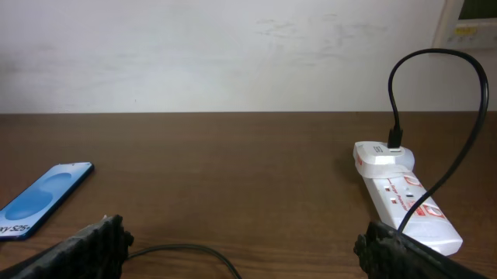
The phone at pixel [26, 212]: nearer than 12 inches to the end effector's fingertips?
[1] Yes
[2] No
[2] No
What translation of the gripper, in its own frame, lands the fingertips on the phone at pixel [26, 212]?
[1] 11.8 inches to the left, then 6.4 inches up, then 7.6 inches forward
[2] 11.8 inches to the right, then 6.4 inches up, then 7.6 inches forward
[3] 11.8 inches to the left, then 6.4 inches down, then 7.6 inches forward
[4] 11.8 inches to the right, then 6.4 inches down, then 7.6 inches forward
[3] 11.8 inches to the left, then 6.4 inches down, then 7.6 inches forward
